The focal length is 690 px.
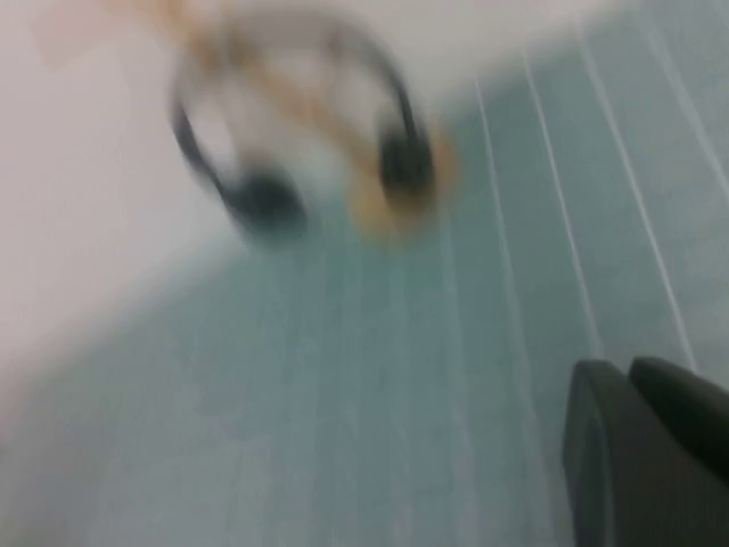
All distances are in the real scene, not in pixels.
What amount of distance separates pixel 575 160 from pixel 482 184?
55 mm

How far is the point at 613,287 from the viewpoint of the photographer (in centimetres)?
34.4

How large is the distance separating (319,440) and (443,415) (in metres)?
0.081

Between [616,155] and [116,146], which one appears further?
[116,146]

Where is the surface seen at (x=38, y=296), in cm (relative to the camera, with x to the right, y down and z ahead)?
(-27.4, 1.4, 60.0)

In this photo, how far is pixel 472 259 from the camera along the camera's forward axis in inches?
15.57

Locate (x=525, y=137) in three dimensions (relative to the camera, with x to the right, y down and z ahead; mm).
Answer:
(101, -85, 408)

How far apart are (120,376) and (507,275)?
313 millimetres

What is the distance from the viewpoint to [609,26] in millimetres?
405

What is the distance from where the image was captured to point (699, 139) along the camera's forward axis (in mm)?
351

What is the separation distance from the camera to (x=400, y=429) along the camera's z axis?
1.229 feet

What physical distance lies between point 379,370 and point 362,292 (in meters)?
0.055

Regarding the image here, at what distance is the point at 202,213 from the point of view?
0.544 metres

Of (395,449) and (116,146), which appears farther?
(116,146)

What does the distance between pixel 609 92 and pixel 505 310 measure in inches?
5.42

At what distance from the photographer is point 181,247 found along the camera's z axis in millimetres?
543

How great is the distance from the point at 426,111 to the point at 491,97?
46 mm

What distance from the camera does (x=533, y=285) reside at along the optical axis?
0.368 metres

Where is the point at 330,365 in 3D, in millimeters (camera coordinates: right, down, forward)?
(-15, 52, 419)

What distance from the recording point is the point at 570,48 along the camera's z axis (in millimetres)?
415
